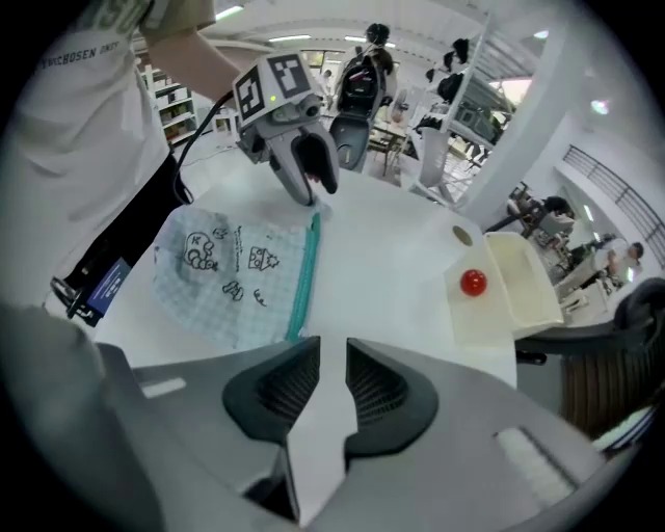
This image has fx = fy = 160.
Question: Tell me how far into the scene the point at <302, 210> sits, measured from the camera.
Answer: Estimated at 22.3 centimeters.

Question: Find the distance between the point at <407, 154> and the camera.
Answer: The point at <407, 154> sits about 313.5 centimeters away.

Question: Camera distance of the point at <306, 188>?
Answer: It's roughly 17.0 centimeters from the lens.

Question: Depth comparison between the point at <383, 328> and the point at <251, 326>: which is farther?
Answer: The point at <383, 328>.

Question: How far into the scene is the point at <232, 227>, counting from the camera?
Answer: About 14.7 centimeters.

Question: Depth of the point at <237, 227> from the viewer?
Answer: Somewhere near 14.8 centimeters.

